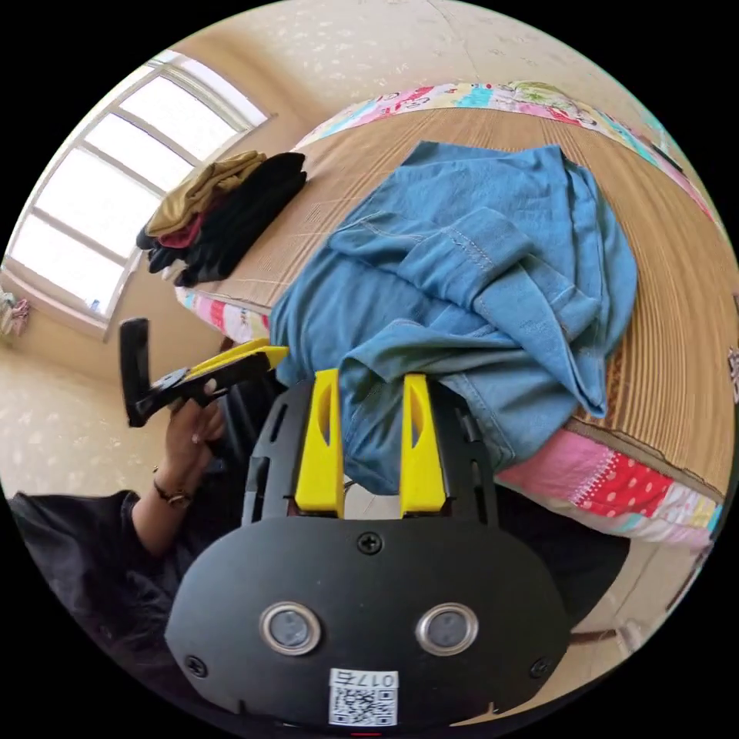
Tell me the distance from the viewpoint to point (295, 270).
(A) 13.6 cm (B) 29.0 cm
B
Tell me the distance from the viewpoint to point (264, 247).
(A) 38.4 cm (B) 20.7 cm (C) 71.1 cm (D) 11.2 cm
A
Tell me the distance from the viewpoint to point (389, 205).
(A) 24.6 cm (B) 35.0 cm
A
Tell me the distance from the viewpoint to point (217, 251).
(A) 38.1 cm (B) 18.2 cm
A
Tell me the distance from the viewpoint to point (194, 269).
(A) 43.3 cm (B) 20.6 cm (C) 29.9 cm (D) 14.2 cm
A
Tell me the distance from the viewpoint to point (266, 299).
(A) 29.9 cm (B) 14.5 cm
A
